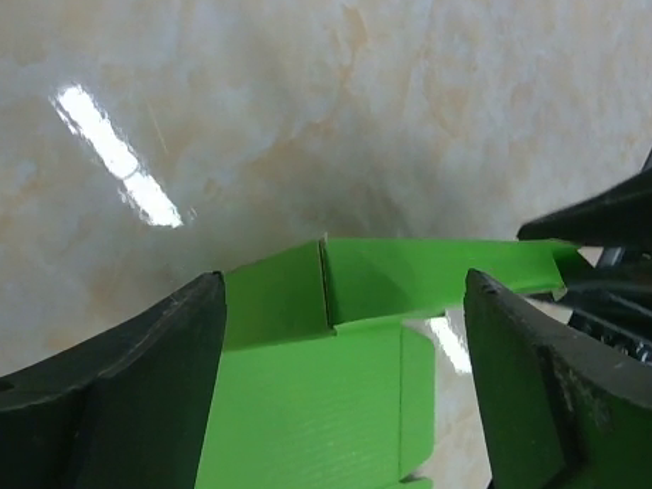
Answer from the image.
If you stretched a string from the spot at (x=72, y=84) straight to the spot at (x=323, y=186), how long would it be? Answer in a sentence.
The segment joining the spot at (x=72, y=84) and the spot at (x=323, y=186) has a length of 11.0 centimeters.
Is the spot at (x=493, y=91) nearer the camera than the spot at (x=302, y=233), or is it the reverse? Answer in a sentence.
From the camera's viewpoint, the closer of the spot at (x=493, y=91) and the spot at (x=302, y=233) is the spot at (x=302, y=233).
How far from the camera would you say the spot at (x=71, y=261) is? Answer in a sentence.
The distance from the camera to the spot at (x=71, y=261) is 17.7 centimeters.
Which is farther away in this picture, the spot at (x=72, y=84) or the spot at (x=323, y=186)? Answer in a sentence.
Looking at the spot at (x=72, y=84) and the spot at (x=323, y=186), the one further back is the spot at (x=323, y=186).
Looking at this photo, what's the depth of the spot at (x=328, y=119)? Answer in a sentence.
Measured from the camera, the spot at (x=328, y=119) is 24.6 centimeters away.
